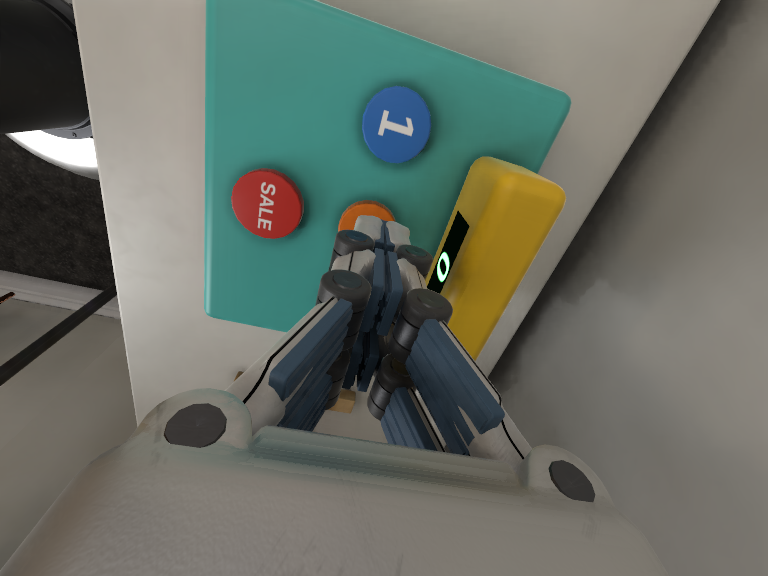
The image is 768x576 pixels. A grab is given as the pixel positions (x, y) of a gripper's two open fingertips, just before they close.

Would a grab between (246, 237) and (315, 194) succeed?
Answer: Yes

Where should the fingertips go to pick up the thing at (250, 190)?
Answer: [[225, 161], [309, 239]]

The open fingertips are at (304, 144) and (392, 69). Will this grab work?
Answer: No

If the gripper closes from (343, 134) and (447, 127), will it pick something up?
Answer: Yes

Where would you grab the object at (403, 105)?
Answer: [[353, 160], [442, 87]]

